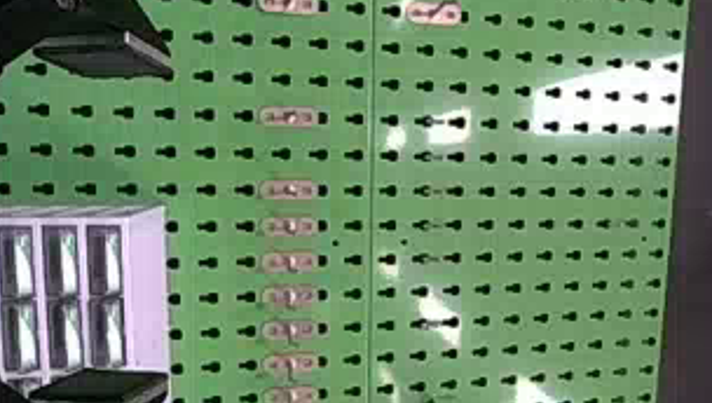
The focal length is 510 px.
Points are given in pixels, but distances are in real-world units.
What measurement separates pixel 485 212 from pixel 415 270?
0.137 m

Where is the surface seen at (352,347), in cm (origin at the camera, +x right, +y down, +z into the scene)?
(-0.4, 21.5, 73.5)

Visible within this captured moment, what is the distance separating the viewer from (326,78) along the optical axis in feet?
2.311

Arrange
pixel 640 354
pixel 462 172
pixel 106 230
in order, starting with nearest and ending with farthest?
pixel 106 230 < pixel 462 172 < pixel 640 354

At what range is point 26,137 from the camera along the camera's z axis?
664 mm

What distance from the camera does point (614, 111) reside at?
75.4 centimetres

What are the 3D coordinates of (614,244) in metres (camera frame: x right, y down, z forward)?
(0.413, 0.069, 0.773)

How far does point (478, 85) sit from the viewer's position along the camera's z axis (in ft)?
2.381

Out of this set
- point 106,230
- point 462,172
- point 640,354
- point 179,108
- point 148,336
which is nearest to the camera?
point 106,230

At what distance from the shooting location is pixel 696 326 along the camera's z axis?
2.894 ft

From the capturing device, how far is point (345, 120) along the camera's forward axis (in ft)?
2.321

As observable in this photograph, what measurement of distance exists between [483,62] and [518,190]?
201mm

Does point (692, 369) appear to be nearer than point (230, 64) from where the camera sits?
No

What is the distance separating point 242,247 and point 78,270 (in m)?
0.214

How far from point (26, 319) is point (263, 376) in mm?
307

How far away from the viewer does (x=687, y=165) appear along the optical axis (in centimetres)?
84.7

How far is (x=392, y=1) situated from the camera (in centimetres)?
70.3

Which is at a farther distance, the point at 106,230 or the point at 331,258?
the point at 331,258

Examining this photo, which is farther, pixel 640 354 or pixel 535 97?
pixel 640 354

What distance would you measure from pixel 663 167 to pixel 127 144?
0.790 metres

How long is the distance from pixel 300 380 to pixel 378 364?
0.377ft

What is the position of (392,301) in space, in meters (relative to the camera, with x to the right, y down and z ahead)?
(0.055, 0.147, 0.737)

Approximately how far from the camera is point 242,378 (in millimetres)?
721
